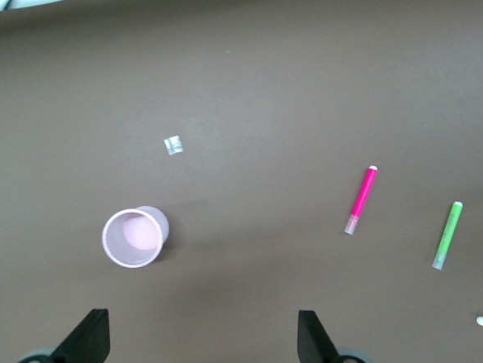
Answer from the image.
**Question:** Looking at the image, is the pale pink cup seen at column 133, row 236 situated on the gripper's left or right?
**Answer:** left

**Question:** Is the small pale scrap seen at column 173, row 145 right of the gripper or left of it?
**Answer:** left

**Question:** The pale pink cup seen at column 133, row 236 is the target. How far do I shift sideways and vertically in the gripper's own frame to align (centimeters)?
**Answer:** left 15.2 and down 4.5

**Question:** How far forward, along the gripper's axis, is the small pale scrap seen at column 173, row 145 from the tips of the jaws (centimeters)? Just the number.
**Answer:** 41.0

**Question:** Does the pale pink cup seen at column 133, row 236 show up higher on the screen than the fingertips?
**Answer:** yes

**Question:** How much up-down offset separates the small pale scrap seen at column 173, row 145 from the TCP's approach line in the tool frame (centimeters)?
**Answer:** up 11.6

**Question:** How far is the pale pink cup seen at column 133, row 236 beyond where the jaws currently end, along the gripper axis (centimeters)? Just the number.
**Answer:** 39.8

